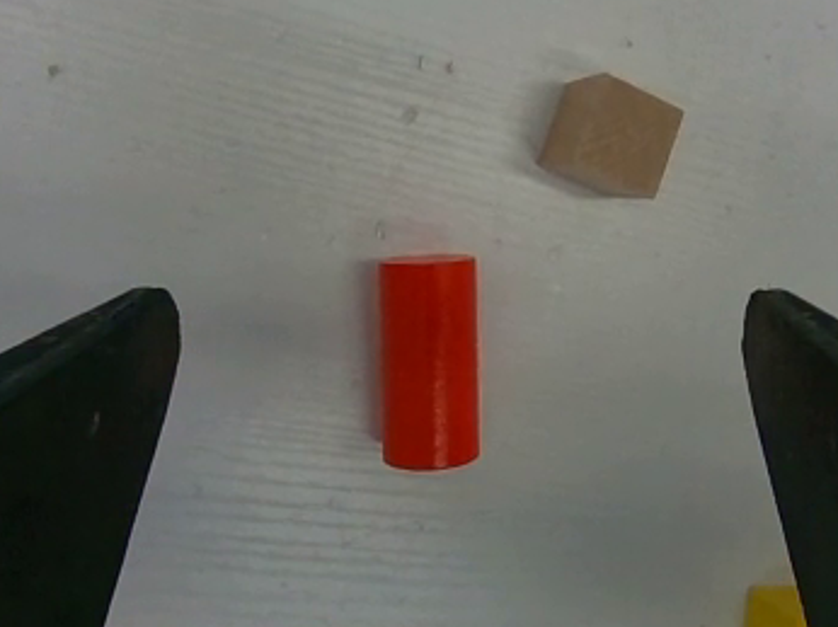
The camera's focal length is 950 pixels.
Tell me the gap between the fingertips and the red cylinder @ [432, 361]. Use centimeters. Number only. 7.9
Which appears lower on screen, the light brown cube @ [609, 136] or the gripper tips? the gripper tips
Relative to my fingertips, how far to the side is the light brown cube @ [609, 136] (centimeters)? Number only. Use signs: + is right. 3.5
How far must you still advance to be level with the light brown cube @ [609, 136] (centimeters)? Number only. 8.8
